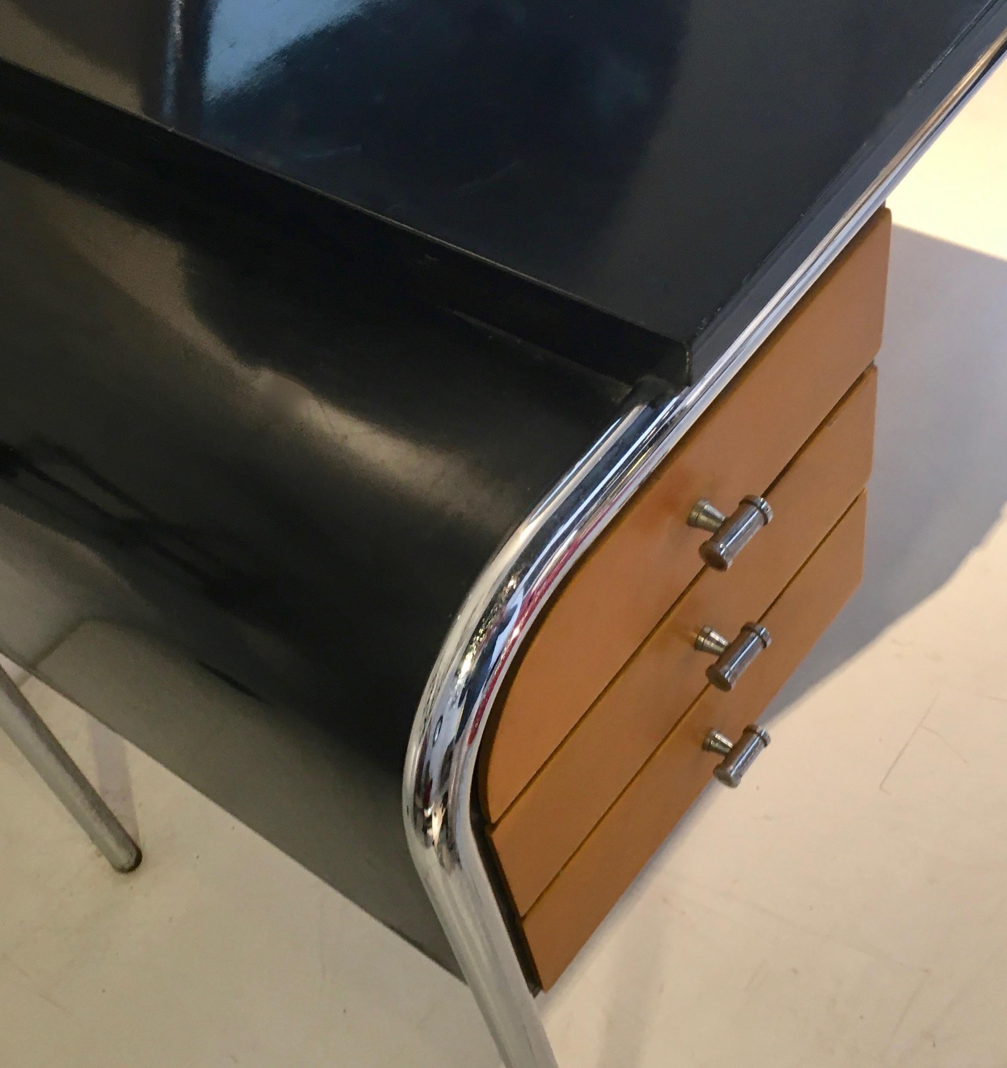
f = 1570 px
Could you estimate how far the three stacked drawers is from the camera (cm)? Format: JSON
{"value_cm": 86.7}

